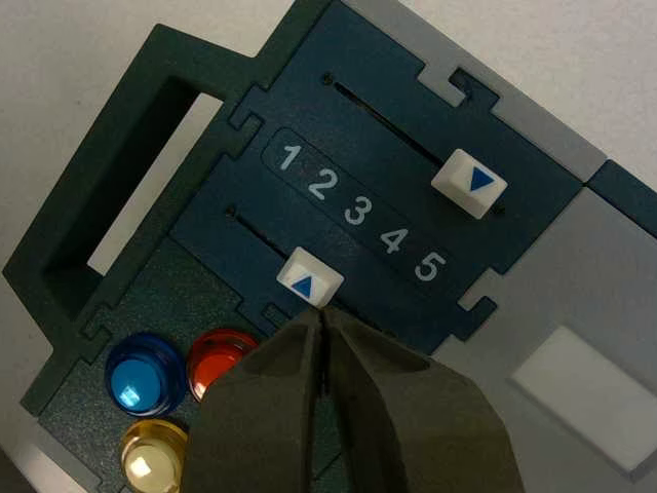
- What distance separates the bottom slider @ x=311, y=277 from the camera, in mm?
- 144 mm
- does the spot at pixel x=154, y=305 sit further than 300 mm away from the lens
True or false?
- false
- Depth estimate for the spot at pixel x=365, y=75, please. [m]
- 0.141 m
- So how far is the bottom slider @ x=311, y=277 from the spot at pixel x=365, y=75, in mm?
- 68 mm
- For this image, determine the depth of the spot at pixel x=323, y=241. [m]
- 0.149 m
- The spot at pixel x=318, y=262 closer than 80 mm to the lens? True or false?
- false
